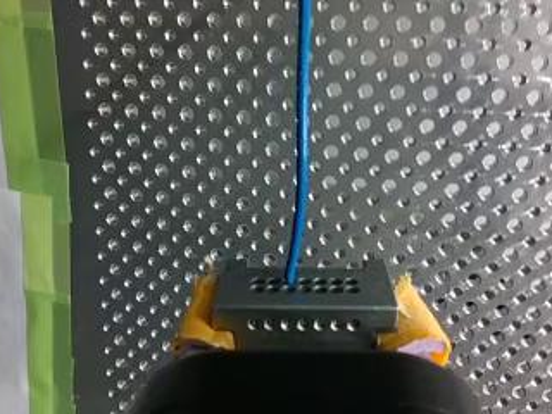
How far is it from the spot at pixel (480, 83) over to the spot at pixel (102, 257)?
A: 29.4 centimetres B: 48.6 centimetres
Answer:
A
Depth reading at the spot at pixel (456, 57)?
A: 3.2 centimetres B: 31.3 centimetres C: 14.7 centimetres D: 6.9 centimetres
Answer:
B
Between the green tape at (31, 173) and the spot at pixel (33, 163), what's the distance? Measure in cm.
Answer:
0.8 centimetres
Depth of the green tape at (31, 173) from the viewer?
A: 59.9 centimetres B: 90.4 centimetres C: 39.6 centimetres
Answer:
C
